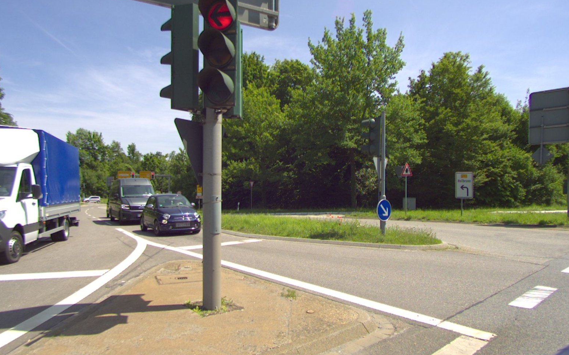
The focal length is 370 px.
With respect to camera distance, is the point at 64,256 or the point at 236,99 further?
the point at 64,256

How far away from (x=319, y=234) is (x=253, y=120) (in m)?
24.9

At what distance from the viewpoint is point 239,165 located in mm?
46559

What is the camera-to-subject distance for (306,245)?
9939 millimetres

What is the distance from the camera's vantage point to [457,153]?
3454 cm

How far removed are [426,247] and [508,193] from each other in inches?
1244

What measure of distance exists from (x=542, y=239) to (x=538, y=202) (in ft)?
97.4

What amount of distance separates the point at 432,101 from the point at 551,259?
93.3ft

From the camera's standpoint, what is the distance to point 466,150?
34554mm

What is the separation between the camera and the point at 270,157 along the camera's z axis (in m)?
36.9

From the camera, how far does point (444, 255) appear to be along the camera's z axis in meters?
8.34

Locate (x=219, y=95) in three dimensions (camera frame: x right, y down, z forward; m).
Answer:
(-0.69, -0.84, 3.88)

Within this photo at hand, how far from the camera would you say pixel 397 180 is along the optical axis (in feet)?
112

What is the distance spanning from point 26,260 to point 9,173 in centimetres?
258

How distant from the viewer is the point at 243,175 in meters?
45.1

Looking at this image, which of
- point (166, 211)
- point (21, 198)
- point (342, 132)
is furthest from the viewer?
point (342, 132)

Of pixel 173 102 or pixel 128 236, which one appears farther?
pixel 128 236

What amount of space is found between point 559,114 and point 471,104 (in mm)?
18913

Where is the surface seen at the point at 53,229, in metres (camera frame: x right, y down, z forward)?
(-6.77, 1.47, 10.19)

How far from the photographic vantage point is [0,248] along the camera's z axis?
6.94m

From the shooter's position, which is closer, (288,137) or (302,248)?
(302,248)

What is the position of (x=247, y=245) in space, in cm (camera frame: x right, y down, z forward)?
(-104, 179, 996)

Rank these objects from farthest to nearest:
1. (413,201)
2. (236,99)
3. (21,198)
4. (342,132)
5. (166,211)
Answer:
(413,201), (342,132), (166,211), (21,198), (236,99)
